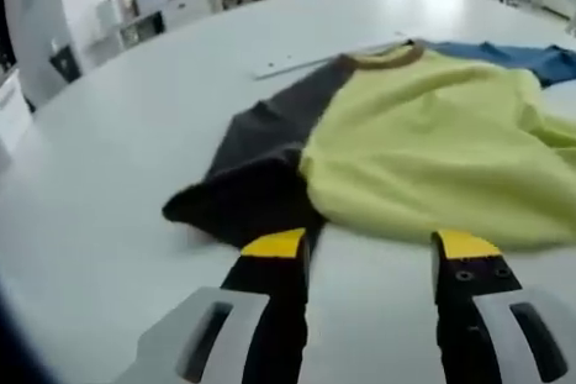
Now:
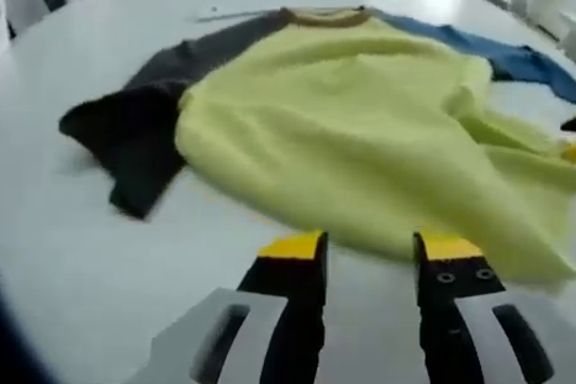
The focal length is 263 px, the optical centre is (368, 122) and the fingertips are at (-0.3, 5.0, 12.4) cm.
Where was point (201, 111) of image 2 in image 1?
[327, 171]
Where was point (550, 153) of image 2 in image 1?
out of view
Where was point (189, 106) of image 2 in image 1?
[313, 169]
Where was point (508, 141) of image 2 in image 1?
[571, 141]
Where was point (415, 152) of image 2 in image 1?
[520, 169]
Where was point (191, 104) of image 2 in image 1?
[314, 166]
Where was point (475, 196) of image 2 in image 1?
[562, 191]
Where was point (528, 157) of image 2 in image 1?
out of view
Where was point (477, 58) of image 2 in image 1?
[522, 71]
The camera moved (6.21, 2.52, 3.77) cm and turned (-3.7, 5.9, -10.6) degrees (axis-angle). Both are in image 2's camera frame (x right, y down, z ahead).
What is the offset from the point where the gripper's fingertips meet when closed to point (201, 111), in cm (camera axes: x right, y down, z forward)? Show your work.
In image 1: (327, 171)
Lens distortion: too large to triangulate
Depth by eye ~ 16.3 cm
Right of the camera ~ -12.1 cm
Down from the camera ~ -0.8 cm
Offset = (right, down, depth) - fingertips = (-12.1, -0.8, 16.3) - (-0.3, 5.0, 12.4) = (-11.8, -5.8, 3.9) cm
Between the fingers? no
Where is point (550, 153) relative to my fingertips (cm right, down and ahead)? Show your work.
In image 1: out of view, so can't triangulate
Depth by eye ~ 19.2 cm
Right of the camera ~ 16.3 cm
Down from the camera ~ 2.8 cm
Offset = (right, down, depth) - fingertips = (16.3, 2.8, 19.2) - (-0.3, 5.0, 12.4) = (16.6, -2.2, 6.8) cm
Between the fingers? no
